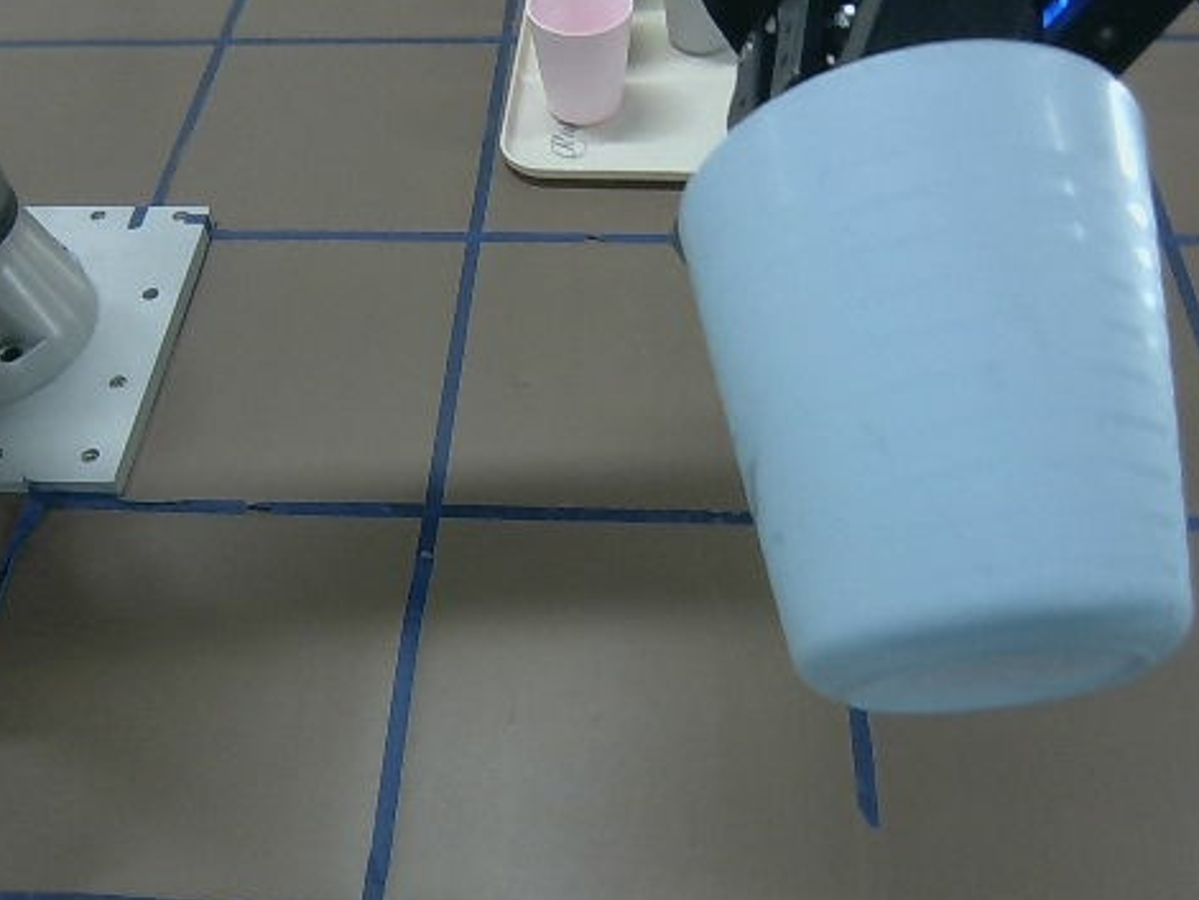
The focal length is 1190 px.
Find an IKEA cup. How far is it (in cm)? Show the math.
Pixel: (575, 14)
Edge pixels: (536, 50), (626, 50)
Size in the image = 626 - 536 = 90 px
Physical size ≈ 6.5 cm
Distance = focal length × physical size / size in the image = 1190 × 6.5 / 90 = 85.9 cm
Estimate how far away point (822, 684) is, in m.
0.172
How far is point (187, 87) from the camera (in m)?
0.961
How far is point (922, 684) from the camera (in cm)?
17.1
